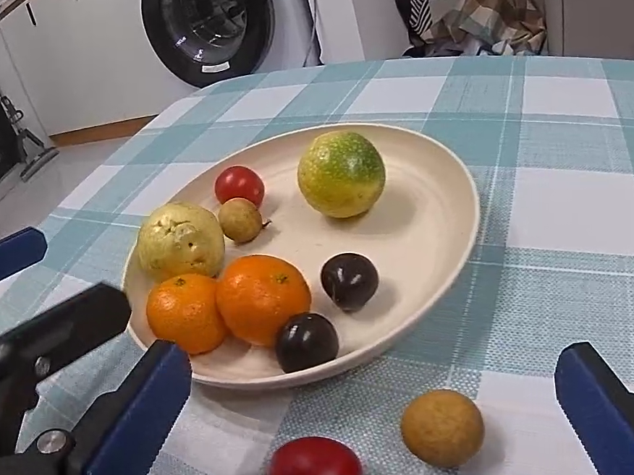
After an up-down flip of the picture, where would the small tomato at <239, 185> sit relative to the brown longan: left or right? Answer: Left.
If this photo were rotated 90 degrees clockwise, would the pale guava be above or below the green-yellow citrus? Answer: Above.
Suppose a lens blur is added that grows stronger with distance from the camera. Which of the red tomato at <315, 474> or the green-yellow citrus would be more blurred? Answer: The green-yellow citrus.
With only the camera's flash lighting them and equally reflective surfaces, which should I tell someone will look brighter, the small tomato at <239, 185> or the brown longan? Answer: The brown longan.
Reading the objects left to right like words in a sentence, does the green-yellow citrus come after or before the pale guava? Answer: After.
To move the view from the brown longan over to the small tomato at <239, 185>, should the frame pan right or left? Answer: Left.
